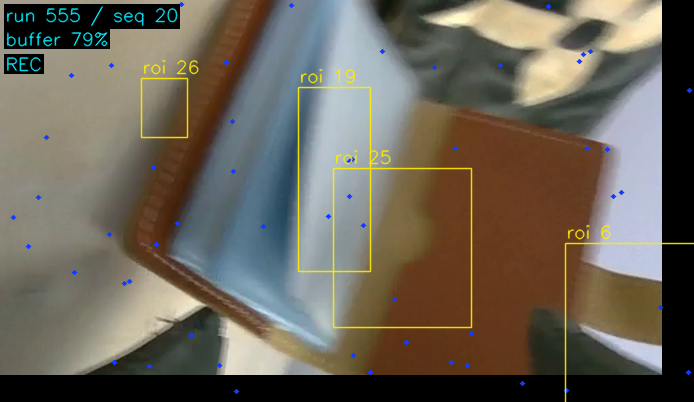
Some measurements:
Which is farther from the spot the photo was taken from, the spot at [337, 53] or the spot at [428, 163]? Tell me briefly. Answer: the spot at [428, 163]
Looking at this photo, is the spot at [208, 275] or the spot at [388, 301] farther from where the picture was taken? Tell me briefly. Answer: Farther: the spot at [388, 301]
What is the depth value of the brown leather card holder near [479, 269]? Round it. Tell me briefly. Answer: Looks like 18 cm.
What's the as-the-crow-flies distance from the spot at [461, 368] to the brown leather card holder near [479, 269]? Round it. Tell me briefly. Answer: roughly 3 cm
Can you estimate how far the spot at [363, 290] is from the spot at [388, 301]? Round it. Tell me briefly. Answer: Best guess: 1 cm.
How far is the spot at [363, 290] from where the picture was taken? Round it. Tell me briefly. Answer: About 18 cm from the camera.
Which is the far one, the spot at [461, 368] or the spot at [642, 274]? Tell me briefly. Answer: Looks like the spot at [642, 274].
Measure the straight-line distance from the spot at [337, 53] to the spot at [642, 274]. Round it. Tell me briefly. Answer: I'd say 71 cm.
